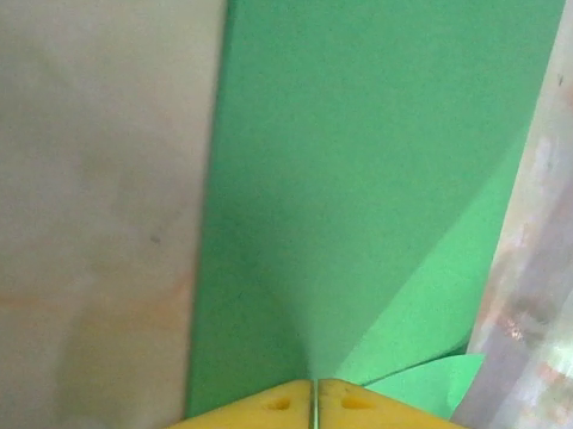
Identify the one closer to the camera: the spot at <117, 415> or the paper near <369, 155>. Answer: spot at <117, 415>
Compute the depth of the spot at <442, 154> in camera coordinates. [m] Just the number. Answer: 0.106
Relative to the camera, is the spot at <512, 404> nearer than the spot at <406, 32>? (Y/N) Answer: N.
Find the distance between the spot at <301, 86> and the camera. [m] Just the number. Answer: 0.073
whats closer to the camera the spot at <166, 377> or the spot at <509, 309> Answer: spot at <166, 377>
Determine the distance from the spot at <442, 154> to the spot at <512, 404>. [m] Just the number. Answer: 0.152
